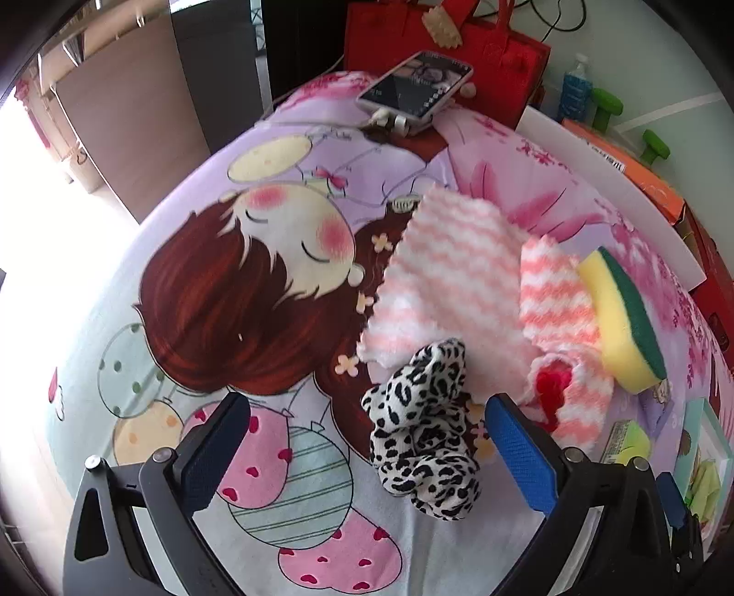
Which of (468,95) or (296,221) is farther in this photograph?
(468,95)

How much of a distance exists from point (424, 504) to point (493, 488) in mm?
55

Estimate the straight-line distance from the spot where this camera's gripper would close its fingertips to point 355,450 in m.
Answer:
0.034

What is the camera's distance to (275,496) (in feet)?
0.389

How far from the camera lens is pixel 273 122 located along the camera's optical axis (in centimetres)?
21.6

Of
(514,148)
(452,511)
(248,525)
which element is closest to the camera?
(452,511)

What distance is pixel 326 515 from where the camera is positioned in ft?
0.385

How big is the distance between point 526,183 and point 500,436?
23.8 centimetres

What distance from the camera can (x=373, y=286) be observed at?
0.162 meters

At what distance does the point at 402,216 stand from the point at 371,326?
81 mm

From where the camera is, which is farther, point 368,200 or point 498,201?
point 498,201

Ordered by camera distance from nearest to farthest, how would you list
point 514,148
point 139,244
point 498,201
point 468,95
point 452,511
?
1. point 452,511
2. point 139,244
3. point 498,201
4. point 514,148
5. point 468,95

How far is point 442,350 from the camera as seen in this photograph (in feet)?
0.339

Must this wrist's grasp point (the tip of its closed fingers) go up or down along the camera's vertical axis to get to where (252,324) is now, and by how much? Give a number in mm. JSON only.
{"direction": "up", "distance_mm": 30}

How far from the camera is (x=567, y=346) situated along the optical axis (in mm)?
116

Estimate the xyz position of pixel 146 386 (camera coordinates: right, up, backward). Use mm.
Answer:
(-129, -41, -125)

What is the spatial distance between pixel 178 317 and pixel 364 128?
214mm

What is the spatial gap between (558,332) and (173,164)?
2.861 feet

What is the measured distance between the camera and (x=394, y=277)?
157 millimetres

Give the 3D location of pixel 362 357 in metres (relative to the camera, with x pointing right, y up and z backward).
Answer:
(-0.002, -0.022, -0.148)

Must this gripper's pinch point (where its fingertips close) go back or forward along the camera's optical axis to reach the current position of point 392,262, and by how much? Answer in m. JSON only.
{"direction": "forward", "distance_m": 0.031}

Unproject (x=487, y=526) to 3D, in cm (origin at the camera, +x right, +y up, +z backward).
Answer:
(6.9, -11.9, -11.5)

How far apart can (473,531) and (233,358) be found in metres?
0.166

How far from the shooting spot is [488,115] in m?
0.294

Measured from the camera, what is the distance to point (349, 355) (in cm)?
14.9

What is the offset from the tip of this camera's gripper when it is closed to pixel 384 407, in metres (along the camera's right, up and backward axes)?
(0.007, 0.000, 0.028)

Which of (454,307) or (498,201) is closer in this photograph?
(454,307)
